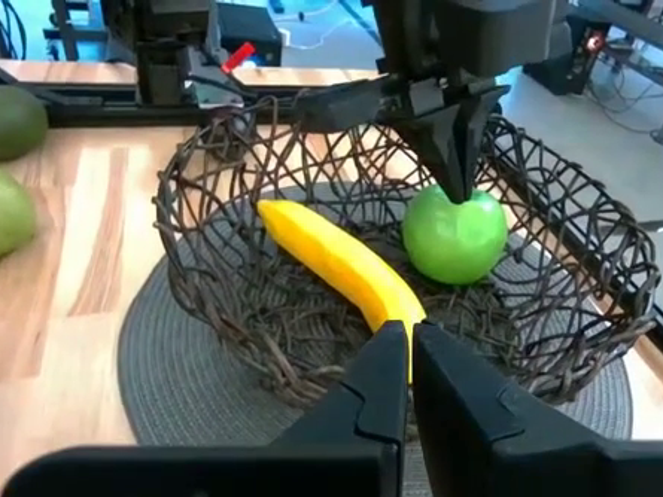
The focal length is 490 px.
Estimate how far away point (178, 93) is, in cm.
54.2
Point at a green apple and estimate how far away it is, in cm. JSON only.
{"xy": [456, 235], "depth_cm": 35.7}
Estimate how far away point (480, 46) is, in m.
0.24
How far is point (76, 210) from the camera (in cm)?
41.7
